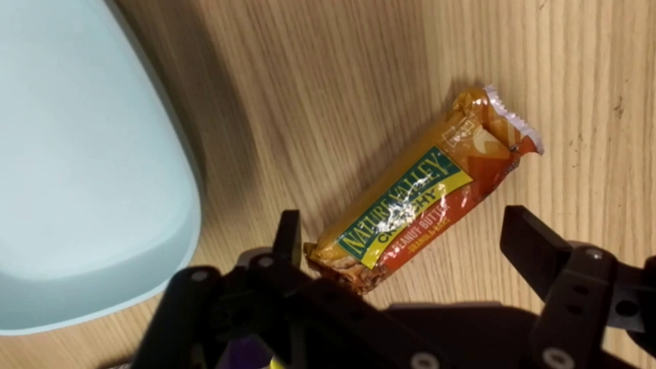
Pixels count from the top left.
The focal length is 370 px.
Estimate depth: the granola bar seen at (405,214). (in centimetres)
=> 17.6cm
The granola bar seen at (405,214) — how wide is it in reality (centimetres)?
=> 4.1cm
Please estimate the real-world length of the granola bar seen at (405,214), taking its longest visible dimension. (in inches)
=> 4.7in
